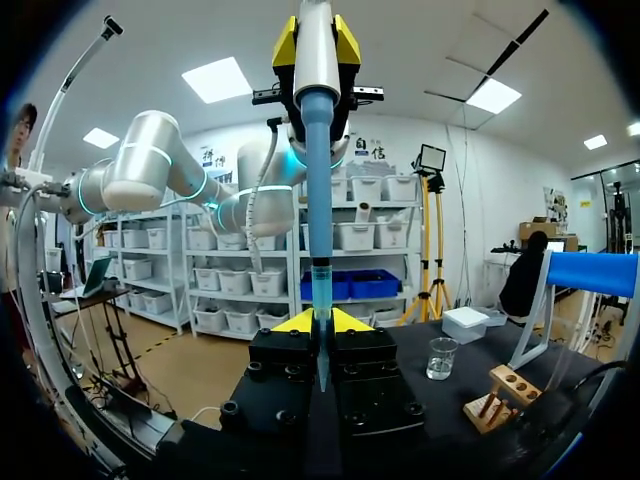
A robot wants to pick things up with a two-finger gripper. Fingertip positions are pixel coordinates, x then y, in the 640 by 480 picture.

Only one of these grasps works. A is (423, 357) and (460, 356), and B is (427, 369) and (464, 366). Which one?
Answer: A

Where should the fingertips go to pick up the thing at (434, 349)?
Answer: [[423, 354], [459, 357]]

